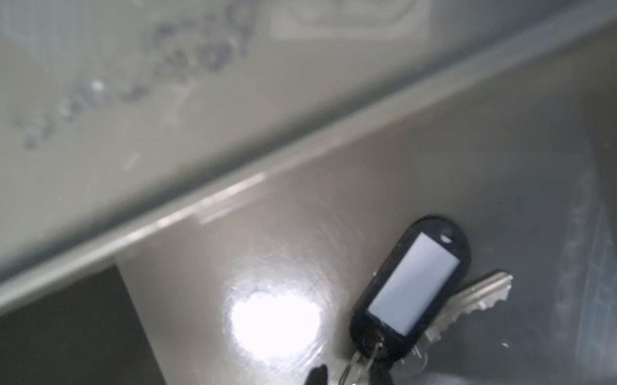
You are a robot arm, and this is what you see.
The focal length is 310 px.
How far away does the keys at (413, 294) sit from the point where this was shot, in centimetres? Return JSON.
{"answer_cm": 9.6}
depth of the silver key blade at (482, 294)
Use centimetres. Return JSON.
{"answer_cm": 9.6}
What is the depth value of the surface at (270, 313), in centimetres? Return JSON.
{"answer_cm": 11.4}
